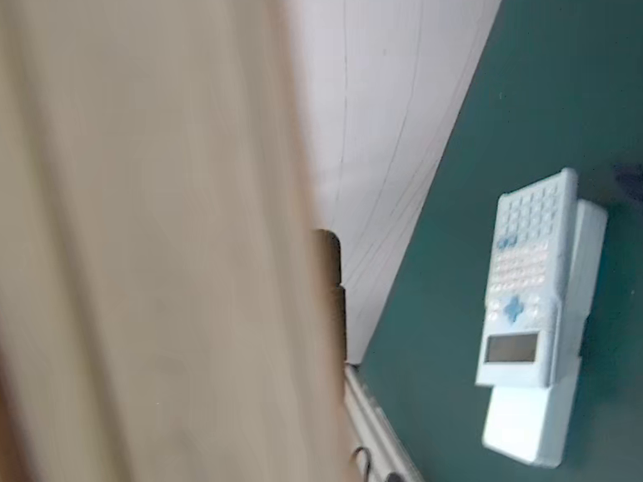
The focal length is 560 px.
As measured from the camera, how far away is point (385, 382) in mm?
693

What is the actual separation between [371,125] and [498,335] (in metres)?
0.335

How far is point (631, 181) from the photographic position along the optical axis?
0.442 metres

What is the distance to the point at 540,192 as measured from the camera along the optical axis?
47.3cm

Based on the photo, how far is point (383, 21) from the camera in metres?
0.692

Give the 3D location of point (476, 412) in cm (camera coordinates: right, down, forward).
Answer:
(14.3, 15.2, 52.7)

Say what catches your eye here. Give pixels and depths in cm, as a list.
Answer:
- calculator (530, 319): 44.1 cm

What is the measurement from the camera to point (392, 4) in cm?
69.0

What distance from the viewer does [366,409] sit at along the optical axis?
70.7 cm

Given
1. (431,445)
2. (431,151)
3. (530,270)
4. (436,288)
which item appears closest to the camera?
(530,270)

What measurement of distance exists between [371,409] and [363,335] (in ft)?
0.389

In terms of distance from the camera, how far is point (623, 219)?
1.458ft

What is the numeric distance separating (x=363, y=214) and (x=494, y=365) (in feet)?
1.054

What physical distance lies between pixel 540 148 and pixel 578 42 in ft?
0.304

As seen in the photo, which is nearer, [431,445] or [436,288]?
[431,445]

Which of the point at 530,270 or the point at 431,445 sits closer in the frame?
the point at 530,270

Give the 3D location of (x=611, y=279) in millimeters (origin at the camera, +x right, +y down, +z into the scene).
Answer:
(214, 29, 437)

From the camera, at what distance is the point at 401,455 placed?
2.008ft
